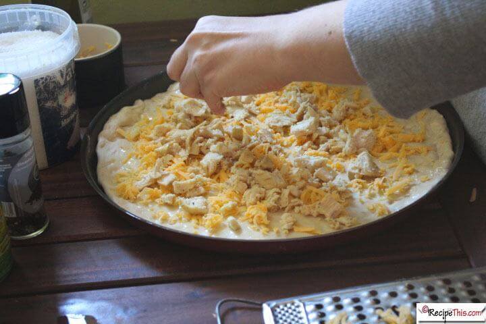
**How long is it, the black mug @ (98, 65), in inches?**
About 3.2 inches.

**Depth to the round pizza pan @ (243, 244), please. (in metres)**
About 0.687 metres.

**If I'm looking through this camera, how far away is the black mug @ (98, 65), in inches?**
About 34.4 inches.

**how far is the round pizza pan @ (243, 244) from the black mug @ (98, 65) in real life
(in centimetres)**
About 28.6 centimetres.

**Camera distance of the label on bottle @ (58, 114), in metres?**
About 0.792 metres.

